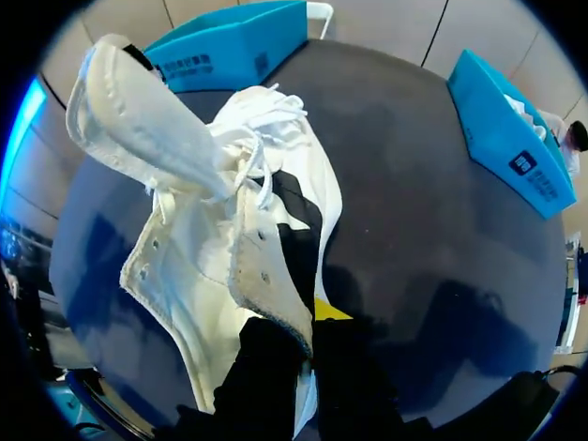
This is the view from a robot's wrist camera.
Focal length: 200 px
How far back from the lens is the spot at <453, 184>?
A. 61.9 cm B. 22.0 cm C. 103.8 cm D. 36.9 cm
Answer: B
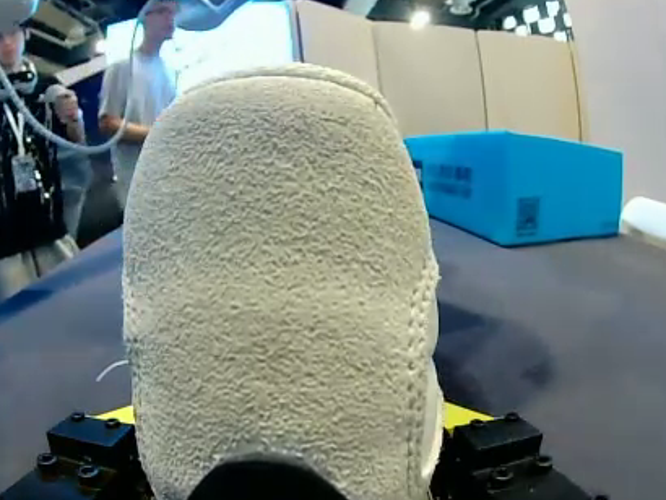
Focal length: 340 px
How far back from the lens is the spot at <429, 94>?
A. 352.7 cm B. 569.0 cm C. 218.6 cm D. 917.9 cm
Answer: C
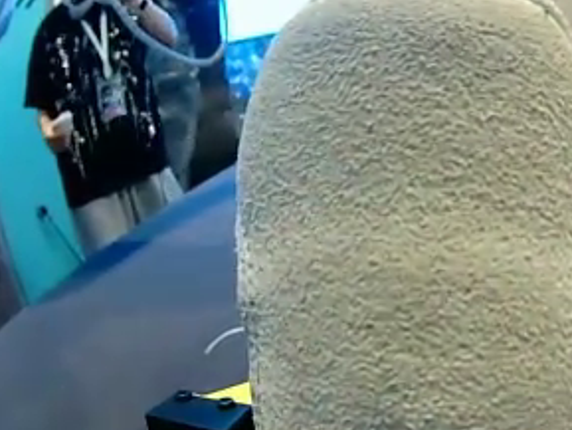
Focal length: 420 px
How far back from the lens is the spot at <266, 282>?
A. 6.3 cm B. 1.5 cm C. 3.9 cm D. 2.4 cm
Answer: A
